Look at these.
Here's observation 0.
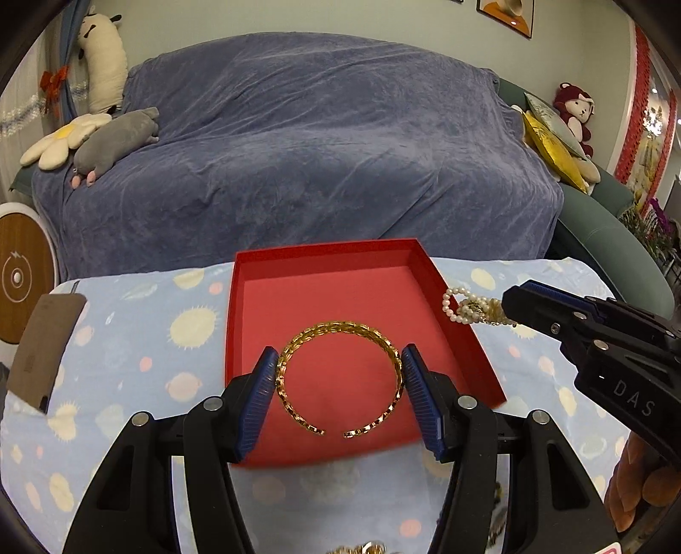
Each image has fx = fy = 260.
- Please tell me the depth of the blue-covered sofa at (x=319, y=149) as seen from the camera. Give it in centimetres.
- Roughly 71 cm from the viewpoint.
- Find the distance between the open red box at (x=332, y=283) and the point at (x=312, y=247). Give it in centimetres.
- Close to 5 cm.
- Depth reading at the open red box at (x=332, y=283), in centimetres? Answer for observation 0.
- Around 34 cm.
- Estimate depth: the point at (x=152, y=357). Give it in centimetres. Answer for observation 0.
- About 24 cm from the camera.
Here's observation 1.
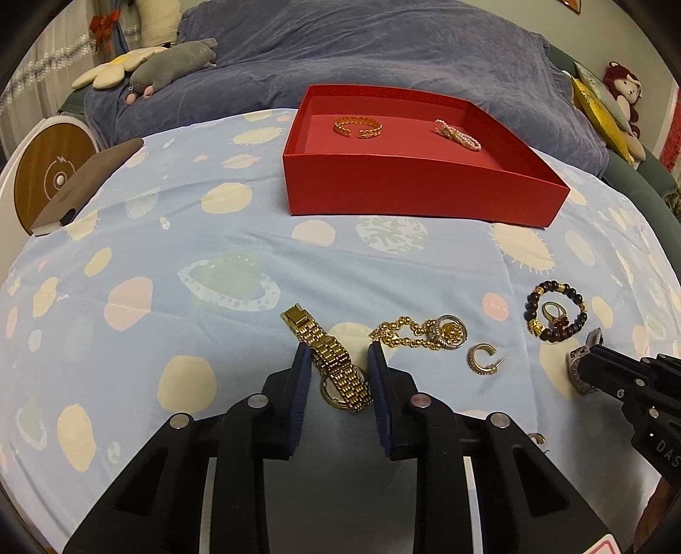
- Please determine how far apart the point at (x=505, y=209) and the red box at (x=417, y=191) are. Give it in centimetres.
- 8 cm
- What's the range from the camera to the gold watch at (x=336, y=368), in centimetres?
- 12 cm or so.
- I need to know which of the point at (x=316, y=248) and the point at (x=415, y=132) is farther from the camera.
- The point at (x=415, y=132) is deeper.
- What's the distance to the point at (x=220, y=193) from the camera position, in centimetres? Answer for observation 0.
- Close to 66 cm.
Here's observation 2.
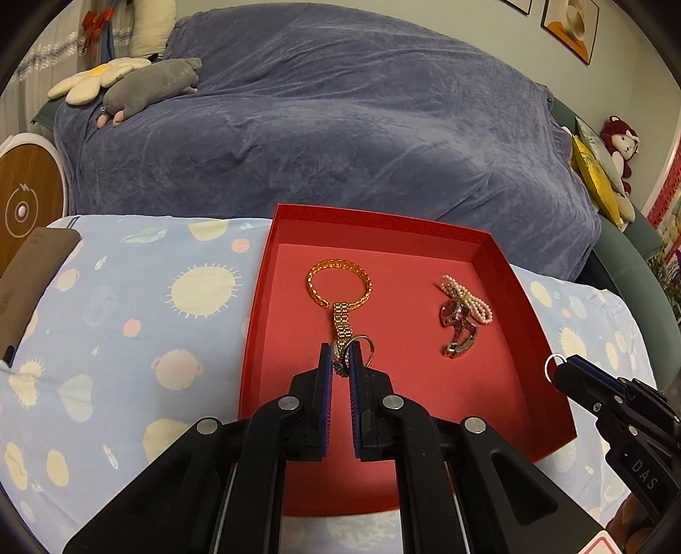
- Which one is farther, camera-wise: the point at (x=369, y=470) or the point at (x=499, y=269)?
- The point at (x=499, y=269) is further away.
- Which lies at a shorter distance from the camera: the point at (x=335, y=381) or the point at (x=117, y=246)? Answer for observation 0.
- The point at (x=335, y=381) sits closer.
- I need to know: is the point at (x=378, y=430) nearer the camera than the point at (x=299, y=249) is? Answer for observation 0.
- yes
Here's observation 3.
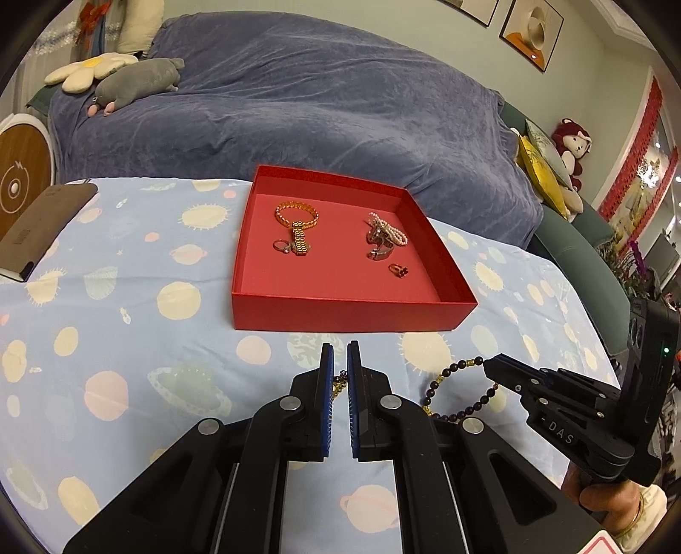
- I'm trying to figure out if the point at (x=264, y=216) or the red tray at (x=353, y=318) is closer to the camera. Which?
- That's the red tray at (x=353, y=318).
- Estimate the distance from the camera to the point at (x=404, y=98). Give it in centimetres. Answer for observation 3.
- The camera is 98 cm from the point at (x=404, y=98).
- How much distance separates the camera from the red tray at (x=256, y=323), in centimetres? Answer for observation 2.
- Roughly 16 cm.
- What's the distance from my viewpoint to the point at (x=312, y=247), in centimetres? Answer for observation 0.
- I'd say 32 cm.
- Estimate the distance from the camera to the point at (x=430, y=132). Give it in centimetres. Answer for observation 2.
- Roughly 68 cm.
